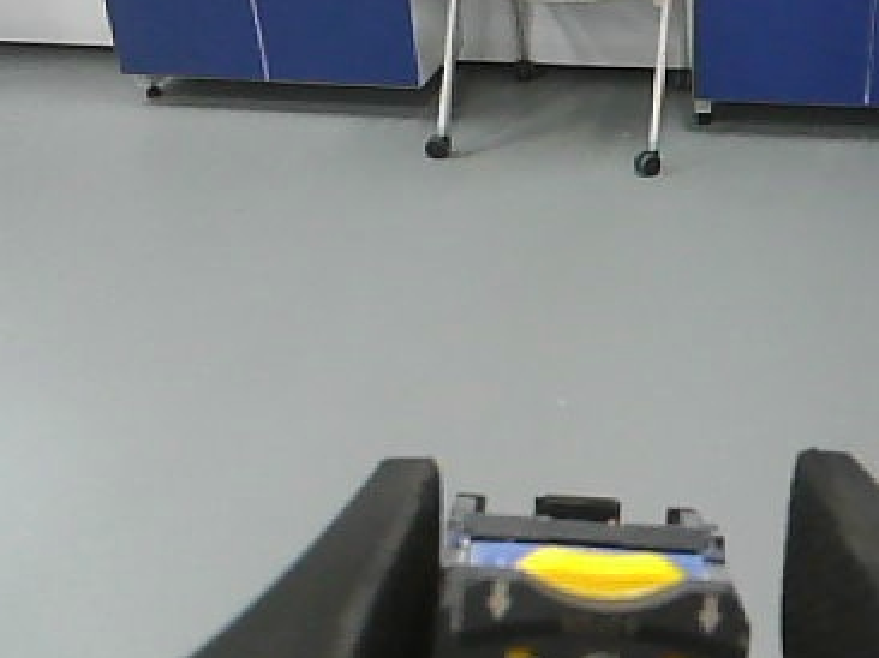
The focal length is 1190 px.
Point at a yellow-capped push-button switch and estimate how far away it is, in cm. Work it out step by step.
Pixel: (606, 575)
Edge pixels: (517, 568), (682, 580)
Apparent span = sqrt((682 - 517)^2 + (580 - 568)^2) = 165 px
Real span: about 1.6 cm
Distance = focal length * real span / apparent span = 1190 * 1.6 / 165 = 11.5 cm
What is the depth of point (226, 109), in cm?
302.1
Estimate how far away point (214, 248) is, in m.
2.361
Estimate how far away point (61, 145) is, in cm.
282.5
